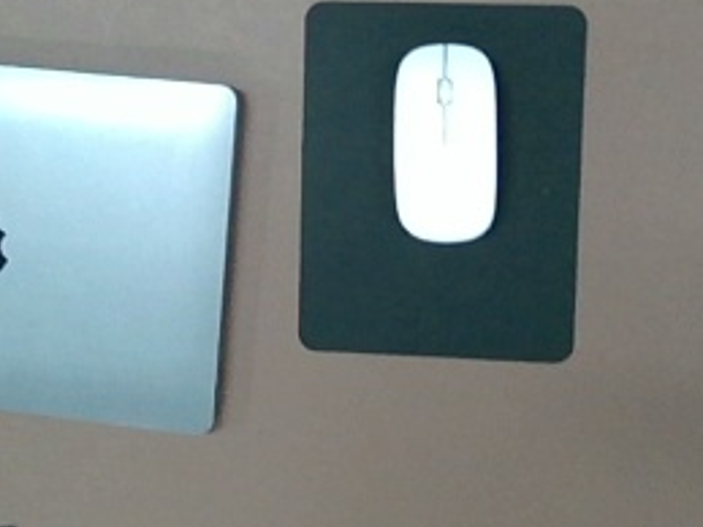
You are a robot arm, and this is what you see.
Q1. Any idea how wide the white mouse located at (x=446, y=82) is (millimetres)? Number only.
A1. 57

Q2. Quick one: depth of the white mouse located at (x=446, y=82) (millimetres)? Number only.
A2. 597

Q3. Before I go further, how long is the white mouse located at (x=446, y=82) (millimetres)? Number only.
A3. 113

